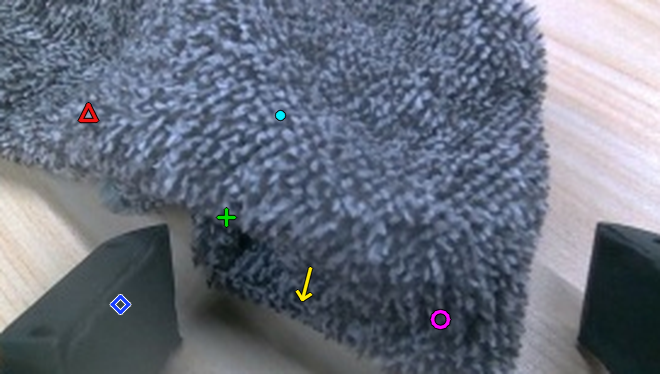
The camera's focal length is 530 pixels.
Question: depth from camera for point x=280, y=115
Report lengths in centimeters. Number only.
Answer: 7.5

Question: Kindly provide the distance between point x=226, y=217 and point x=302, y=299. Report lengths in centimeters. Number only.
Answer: 2.4

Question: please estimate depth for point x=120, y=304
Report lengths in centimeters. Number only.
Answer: 7.0

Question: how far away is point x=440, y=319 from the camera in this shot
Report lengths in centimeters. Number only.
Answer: 7.6

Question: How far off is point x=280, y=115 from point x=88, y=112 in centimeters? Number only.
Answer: 3.3

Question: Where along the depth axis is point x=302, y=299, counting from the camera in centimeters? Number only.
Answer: 9.1

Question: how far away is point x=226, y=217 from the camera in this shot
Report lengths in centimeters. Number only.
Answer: 7.5

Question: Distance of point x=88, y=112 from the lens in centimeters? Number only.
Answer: 8.4

